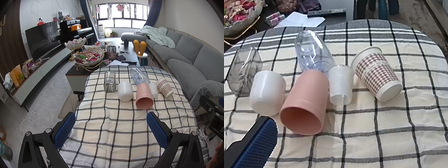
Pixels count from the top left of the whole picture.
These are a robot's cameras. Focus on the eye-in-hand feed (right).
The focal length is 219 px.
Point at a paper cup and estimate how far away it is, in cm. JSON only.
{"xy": [376, 74], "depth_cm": 39.0}
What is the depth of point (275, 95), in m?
0.36
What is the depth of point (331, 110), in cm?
39.3
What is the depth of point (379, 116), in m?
0.38
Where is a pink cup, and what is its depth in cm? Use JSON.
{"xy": [306, 102], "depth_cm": 32.0}
